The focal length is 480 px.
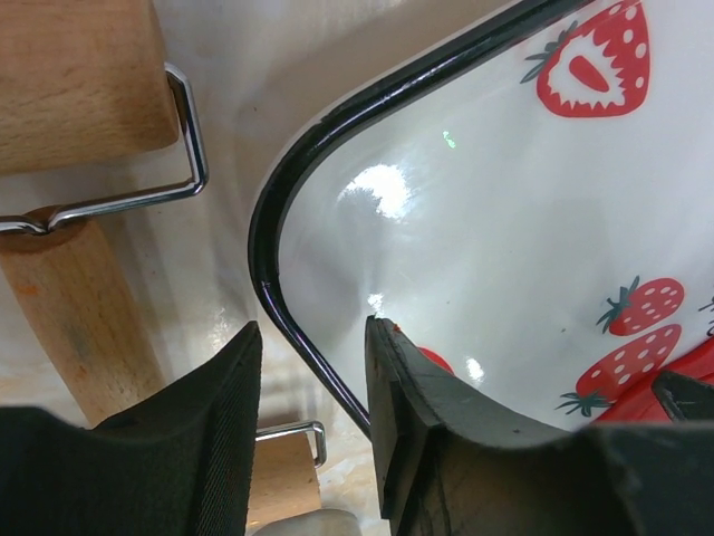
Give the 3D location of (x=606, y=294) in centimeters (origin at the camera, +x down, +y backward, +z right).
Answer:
(1.0, -19.5, 9.7)

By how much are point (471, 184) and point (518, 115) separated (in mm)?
22

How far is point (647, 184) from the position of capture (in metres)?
0.164

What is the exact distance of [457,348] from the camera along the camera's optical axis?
18.9cm

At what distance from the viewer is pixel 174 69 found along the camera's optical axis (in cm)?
8.7

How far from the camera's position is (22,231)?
9.5 centimetres

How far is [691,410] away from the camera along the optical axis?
20.3cm

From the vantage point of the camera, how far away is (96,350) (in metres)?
0.109

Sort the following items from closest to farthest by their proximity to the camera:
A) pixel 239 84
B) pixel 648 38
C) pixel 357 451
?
pixel 239 84
pixel 648 38
pixel 357 451

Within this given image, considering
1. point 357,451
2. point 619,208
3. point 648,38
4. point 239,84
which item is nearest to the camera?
point 239,84

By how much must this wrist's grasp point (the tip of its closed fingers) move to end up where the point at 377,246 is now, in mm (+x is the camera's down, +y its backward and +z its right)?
(-26, 3, 17)

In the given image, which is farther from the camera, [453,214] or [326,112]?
[453,214]

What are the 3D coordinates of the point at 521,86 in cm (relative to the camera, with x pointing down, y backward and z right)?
(-4.7, -12.7, 4.2)

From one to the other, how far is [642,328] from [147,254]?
20.6 centimetres

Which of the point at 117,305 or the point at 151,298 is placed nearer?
the point at 117,305

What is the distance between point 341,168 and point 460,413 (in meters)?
0.070

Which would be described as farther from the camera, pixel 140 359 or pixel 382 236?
pixel 382 236

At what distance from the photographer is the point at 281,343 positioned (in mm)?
162

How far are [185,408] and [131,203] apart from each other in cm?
4.6

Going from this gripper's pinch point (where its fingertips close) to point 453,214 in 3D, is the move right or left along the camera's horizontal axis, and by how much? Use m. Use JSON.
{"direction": "right", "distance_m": 0.040}

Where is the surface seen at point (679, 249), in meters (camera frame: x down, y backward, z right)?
(-0.007, -0.191, 0.122)

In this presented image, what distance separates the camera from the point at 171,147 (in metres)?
0.112

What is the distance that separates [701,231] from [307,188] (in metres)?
0.154

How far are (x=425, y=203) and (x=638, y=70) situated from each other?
67 millimetres

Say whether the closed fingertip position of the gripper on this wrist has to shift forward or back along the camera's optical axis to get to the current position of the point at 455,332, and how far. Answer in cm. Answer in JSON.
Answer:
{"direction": "forward", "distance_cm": 3.3}

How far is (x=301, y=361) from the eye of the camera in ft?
0.559

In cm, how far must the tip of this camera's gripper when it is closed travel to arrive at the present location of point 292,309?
1.1
